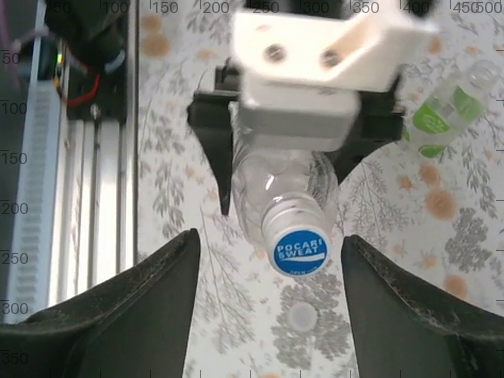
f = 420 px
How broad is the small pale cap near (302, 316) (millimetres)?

32

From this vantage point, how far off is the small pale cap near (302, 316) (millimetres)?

456

